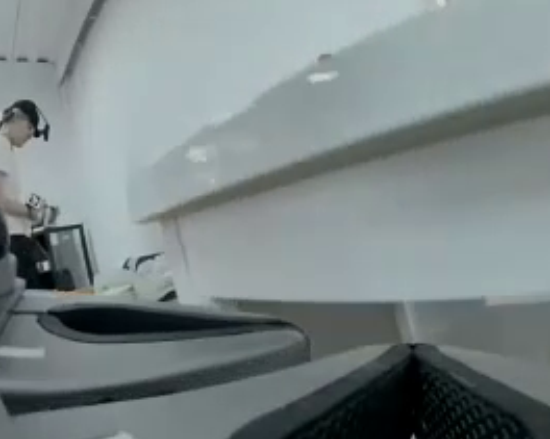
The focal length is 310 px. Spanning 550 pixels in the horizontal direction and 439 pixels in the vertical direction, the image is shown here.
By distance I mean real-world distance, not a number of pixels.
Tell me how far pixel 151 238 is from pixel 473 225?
1852mm

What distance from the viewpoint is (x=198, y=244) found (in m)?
0.32

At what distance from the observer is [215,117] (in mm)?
1165

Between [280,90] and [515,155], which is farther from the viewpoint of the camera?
[280,90]

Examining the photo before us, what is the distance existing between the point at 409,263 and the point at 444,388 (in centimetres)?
9.1

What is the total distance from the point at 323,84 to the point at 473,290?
133 mm

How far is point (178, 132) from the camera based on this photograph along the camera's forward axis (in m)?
1.40

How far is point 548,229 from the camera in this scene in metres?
0.10

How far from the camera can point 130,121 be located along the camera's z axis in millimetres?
1860

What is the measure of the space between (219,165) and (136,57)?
190.0cm

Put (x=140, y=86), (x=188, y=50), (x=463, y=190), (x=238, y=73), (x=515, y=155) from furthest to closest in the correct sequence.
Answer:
(x=140, y=86) → (x=188, y=50) → (x=238, y=73) → (x=463, y=190) → (x=515, y=155)

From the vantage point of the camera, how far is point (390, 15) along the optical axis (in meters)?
0.60

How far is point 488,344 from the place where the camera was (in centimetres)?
56.5

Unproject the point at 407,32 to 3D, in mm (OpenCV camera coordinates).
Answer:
(51, -82, 114)

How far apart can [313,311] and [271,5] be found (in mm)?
889

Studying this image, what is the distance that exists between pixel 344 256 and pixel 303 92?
98mm

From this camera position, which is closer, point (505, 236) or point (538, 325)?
point (505, 236)

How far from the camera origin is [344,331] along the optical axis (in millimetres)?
552

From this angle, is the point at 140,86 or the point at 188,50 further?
the point at 140,86

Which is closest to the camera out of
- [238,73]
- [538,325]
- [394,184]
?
[394,184]

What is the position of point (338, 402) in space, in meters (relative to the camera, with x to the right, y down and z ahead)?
(0.013, 0.046, 0.074)

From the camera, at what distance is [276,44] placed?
890 millimetres

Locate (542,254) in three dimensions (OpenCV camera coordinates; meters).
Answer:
(0.117, 0.020, 0.107)
